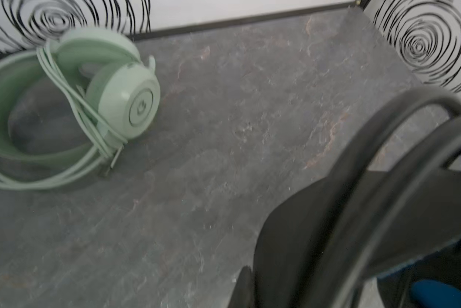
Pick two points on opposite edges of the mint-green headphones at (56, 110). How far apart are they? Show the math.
Actual size ~ 17.3 cm
Edge pixels: (31, 50), (83, 175)
Size in the image = sqrt((83 - 31)**2 + (175 - 50)**2) = 135 px
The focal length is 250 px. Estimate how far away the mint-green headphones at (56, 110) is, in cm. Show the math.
Depth = focal length * actual size / size in the image = 250 * 17.3 / 135 = 32.0 cm
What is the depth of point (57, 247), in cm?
29.4
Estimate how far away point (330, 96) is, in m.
0.527
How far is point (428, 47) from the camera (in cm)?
65.9
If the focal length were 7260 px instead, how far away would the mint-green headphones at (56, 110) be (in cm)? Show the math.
Depth = focal length * actual size / size in the image = 7260 * 17.3 / 135 = 930.4 cm
